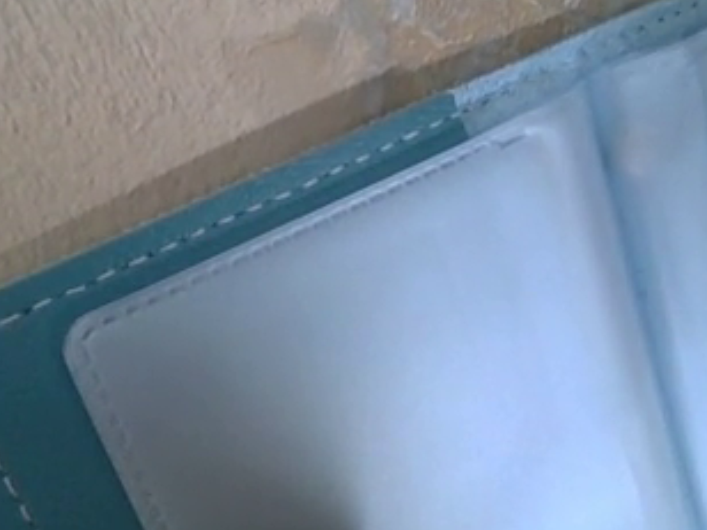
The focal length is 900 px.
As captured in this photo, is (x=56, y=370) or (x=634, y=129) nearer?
(x=56, y=370)

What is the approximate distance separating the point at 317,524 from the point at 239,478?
11mm

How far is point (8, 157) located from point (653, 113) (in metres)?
0.07

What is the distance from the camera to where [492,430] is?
0.342ft

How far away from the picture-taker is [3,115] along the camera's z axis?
3.09 inches

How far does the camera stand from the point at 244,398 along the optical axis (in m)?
0.09

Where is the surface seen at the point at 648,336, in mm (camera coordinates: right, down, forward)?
(37, 9, 113)

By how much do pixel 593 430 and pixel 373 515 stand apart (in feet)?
0.10

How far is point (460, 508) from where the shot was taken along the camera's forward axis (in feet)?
0.34

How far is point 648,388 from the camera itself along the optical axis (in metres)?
0.11

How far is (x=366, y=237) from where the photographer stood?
0.09 m

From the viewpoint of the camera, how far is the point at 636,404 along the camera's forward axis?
4.46 inches

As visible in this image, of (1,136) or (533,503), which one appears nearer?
(1,136)

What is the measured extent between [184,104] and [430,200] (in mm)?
28

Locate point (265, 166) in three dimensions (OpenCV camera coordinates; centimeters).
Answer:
(-0.9, -1.0, 9.0)

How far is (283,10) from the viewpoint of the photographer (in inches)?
3.48

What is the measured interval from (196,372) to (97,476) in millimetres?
13

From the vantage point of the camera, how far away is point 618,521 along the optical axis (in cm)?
11.5

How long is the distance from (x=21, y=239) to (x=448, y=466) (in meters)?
0.05

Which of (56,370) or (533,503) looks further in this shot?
(533,503)

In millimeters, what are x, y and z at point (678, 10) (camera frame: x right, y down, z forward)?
(39, -31, 108)
